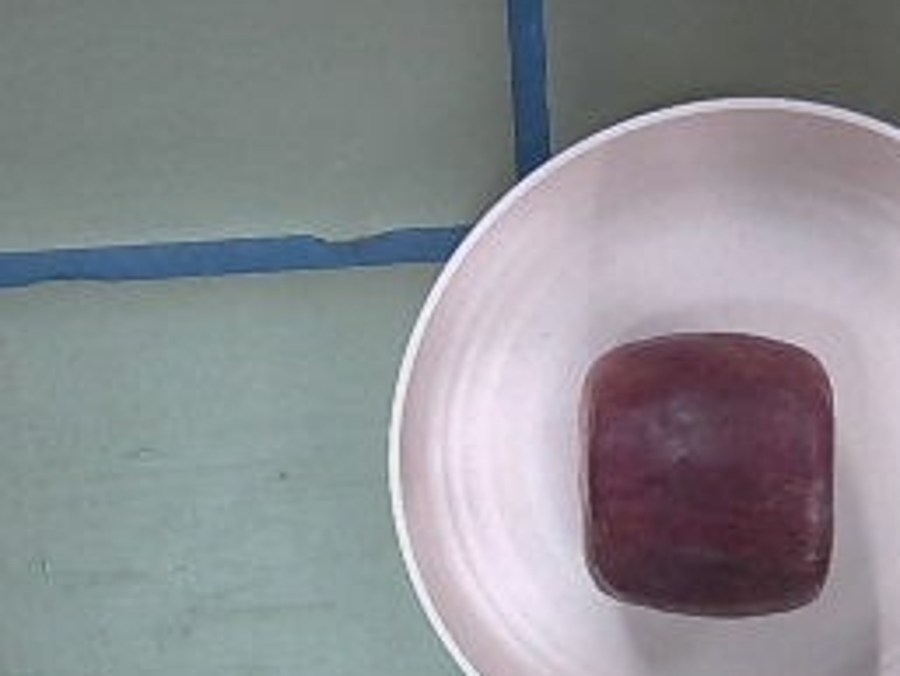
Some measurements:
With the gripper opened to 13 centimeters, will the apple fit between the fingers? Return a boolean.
true
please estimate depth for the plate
47.2 centimeters
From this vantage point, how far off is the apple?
39.8 centimeters
